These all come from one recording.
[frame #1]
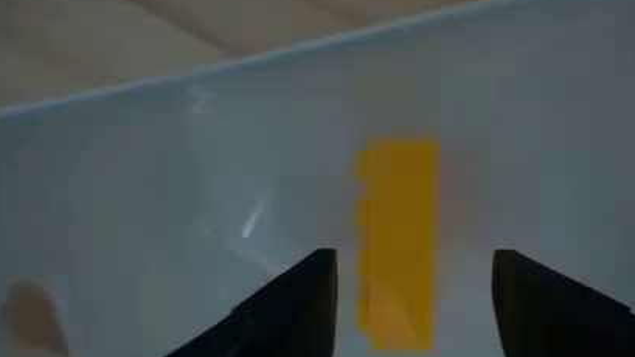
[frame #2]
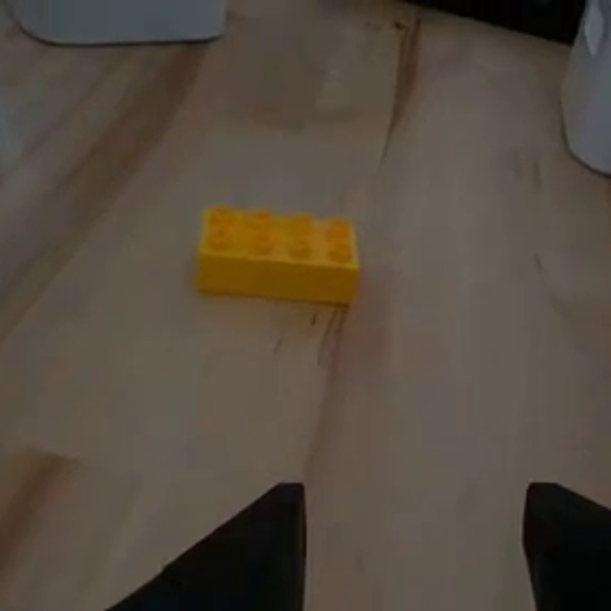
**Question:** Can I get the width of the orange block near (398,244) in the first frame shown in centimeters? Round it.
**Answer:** 2 cm

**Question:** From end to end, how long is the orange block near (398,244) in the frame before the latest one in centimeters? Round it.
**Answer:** 6 cm

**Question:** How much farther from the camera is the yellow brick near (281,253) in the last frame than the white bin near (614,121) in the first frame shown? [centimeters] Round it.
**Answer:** 10 cm

